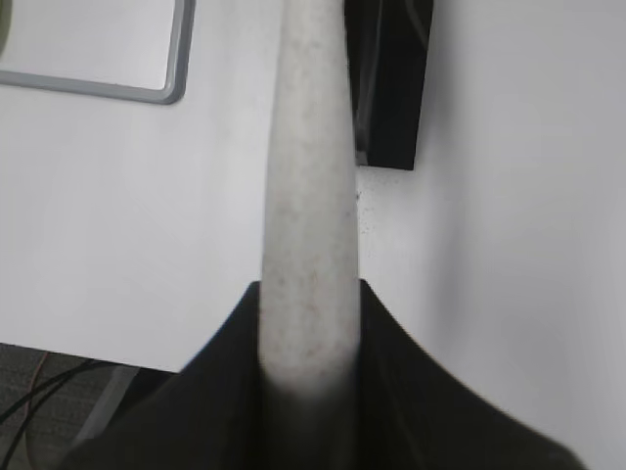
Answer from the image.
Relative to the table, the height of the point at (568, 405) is 0.0 centimeters.
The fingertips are 20.8 centimeters off the table.
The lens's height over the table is 32.7 centimeters.
